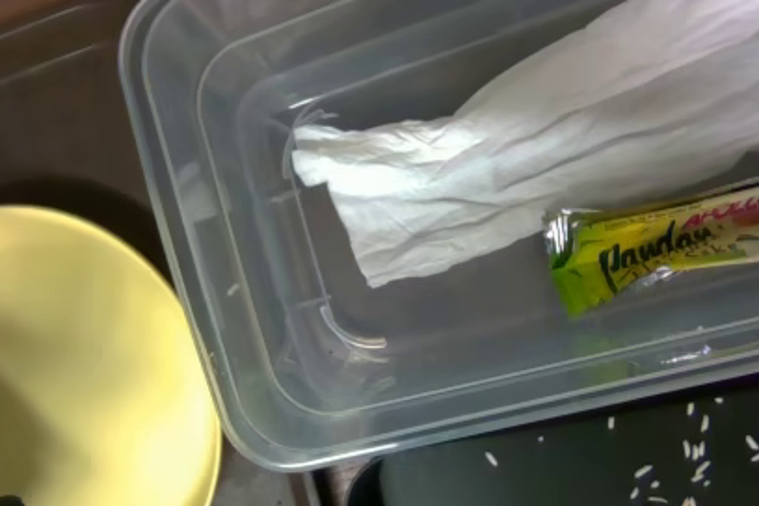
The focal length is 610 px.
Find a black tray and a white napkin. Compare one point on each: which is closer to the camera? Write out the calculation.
Black tray: pixel (438, 505), depth: about 26.2 cm
White napkin: pixel (691, 82), depth: about 21.1 cm
Comparison: 21.1 < 26.2
Closer: white napkin
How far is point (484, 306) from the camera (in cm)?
24.4
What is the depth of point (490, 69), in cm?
23.7
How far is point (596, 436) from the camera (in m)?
0.247
